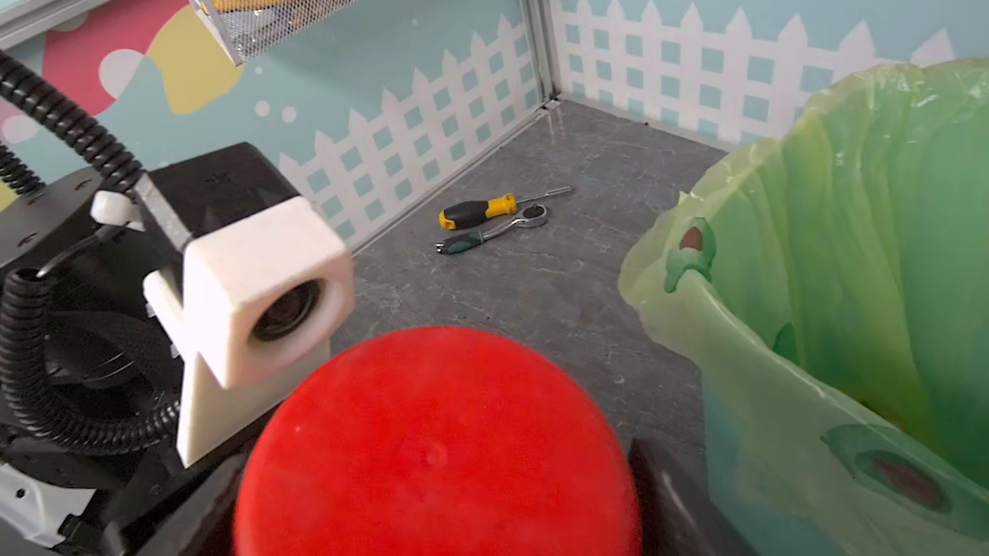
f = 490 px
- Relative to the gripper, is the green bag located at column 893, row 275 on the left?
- no
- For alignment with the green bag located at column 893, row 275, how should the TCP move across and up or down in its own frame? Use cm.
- It's 27.7 cm right and 7.5 cm down in the gripper's frame.
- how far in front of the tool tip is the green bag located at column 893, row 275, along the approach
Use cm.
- The green bag located at column 893, row 275 is 18.9 cm ahead.
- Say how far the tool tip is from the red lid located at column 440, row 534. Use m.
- 0.022 m.
